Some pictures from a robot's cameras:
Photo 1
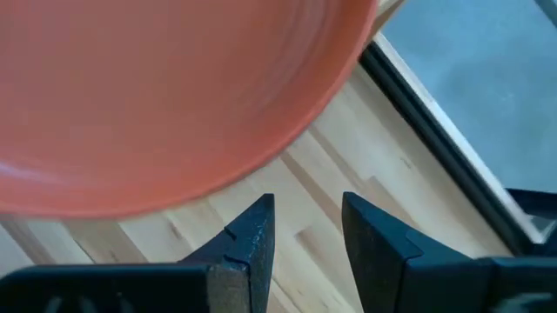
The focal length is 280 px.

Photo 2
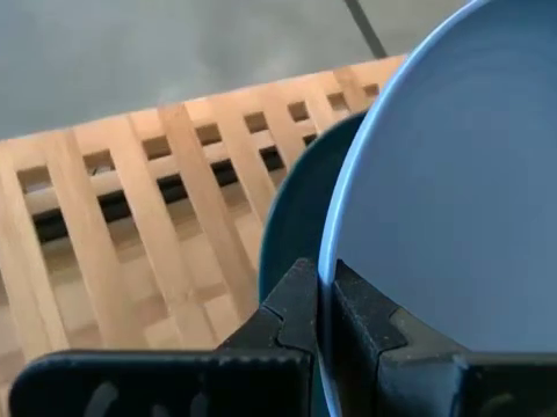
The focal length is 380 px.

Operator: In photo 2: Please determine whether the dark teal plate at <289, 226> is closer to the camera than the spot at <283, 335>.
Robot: No
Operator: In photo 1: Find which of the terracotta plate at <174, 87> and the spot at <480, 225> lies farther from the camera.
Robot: Between the terracotta plate at <174, 87> and the spot at <480, 225>, the object deeper in the scene is the spot at <480, 225>.
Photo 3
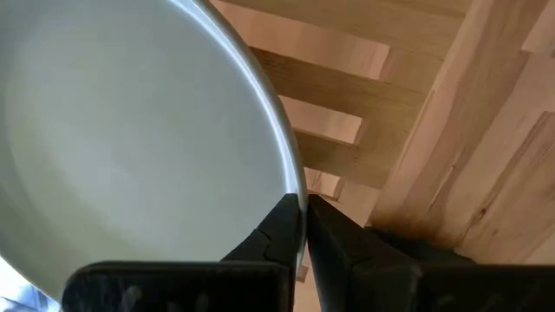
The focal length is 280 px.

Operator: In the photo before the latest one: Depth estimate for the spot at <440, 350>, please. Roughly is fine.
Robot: The distance between the lens and the spot at <440, 350> is 0.06 meters.
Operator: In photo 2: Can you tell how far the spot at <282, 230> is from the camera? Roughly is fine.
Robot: The z-distance from the camera to the spot at <282, 230> is 0.16 meters.
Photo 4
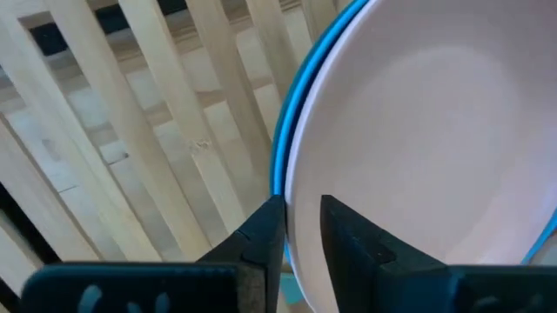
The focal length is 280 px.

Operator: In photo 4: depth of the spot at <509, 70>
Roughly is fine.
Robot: The scene depth at the spot at <509, 70> is 0.15 meters.
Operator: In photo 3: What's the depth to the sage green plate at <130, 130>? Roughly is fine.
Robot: The estimated depth of the sage green plate at <130, 130> from the camera is 0.13 meters.
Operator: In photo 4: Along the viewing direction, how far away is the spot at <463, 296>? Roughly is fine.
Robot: The scene depth at the spot at <463, 296> is 0.04 meters.
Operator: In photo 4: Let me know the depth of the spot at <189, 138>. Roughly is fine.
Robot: Looking through the camera, the spot at <189, 138> is about 0.14 meters away.
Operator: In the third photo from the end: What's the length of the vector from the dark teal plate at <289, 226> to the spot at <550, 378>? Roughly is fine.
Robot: The segment joining the dark teal plate at <289, 226> and the spot at <550, 378> has a length of 0.13 meters.
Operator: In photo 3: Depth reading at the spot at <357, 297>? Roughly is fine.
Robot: The range from the camera to the spot at <357, 297> is 0.06 meters.
